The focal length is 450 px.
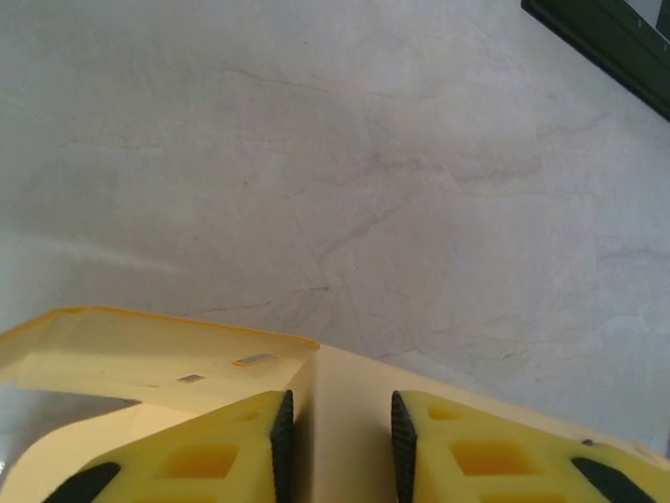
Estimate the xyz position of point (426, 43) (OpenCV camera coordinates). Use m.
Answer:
(0.057, -0.130, 0.275)

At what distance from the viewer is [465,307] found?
12.52 inches

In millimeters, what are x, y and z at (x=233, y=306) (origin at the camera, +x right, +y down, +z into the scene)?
(-53, 29, 235)

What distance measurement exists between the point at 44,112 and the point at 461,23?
0.806 ft

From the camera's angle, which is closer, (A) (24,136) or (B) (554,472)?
(B) (554,472)

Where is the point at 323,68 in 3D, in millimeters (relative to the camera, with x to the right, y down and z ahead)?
(-7, -101, 244)

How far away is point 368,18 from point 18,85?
0.584 feet

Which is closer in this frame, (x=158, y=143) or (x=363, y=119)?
(x=158, y=143)

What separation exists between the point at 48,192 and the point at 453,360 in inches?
10.44

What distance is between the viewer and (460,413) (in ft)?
0.25

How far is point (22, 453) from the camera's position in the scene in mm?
196

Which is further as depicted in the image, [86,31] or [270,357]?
[270,357]

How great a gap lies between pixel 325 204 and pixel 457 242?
0.348 ft

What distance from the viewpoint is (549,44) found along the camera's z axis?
0.33m

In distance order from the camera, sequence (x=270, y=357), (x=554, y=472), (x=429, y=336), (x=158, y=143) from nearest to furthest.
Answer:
(x=554, y=472)
(x=158, y=143)
(x=270, y=357)
(x=429, y=336)

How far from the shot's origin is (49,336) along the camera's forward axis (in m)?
0.19

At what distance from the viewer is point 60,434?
199 mm

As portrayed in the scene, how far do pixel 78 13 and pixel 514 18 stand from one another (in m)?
0.27

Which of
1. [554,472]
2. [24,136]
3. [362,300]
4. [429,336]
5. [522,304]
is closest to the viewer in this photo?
[554,472]

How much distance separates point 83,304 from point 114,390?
0.04m

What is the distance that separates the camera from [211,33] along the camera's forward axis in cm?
21.3

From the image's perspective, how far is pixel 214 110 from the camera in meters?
0.22

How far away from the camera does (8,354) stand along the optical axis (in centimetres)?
18.9
